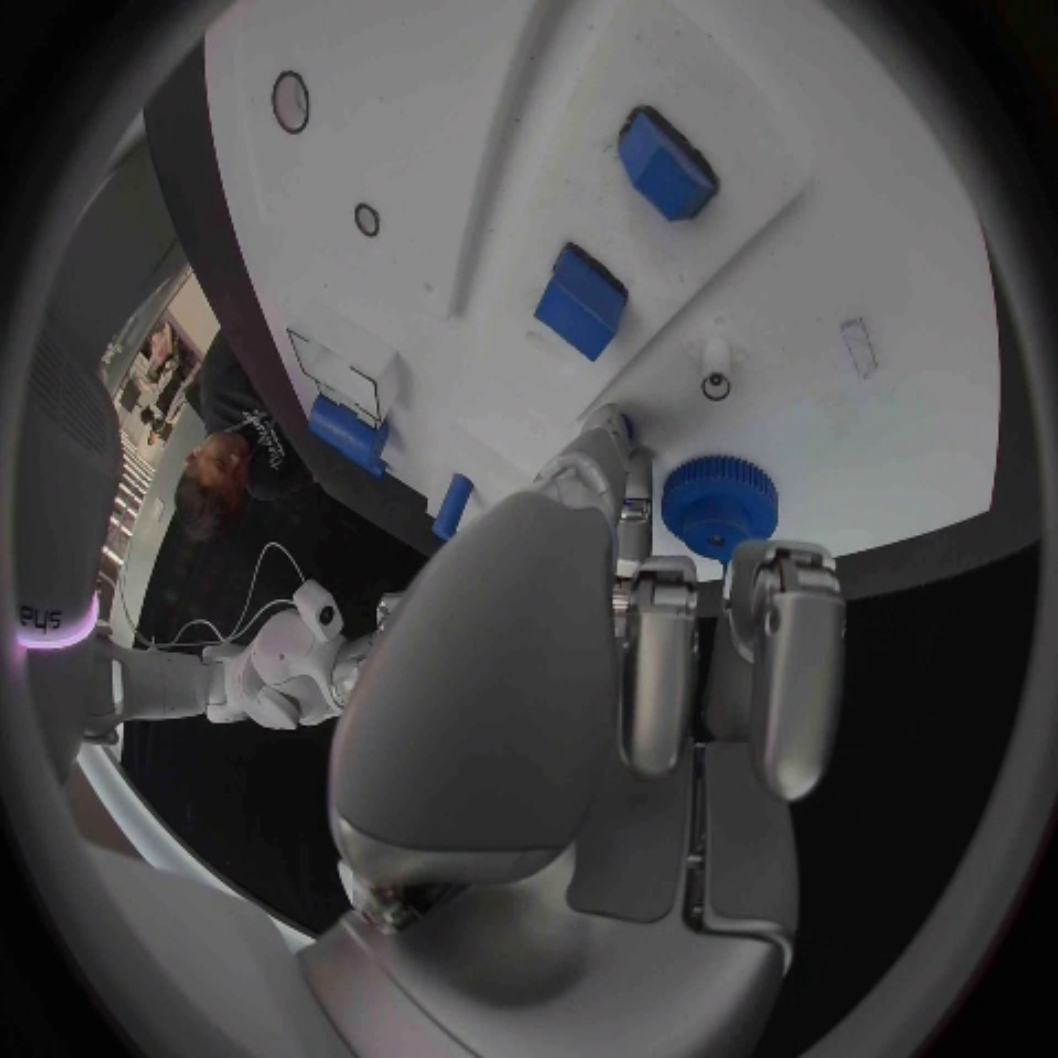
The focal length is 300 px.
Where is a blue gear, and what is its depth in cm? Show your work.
Position in the image: (708, 505)
Endpoints: (719, 457), (719, 560)
Size in the image = 560 − 457 = 103 px
True size ≈ 4.6 cm
Depth = focal length × true size / size in the image = 300 × 4.6 / 103 = 13.4 cm
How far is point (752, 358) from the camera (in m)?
0.080
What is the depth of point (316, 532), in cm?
106.5
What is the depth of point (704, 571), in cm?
21.2
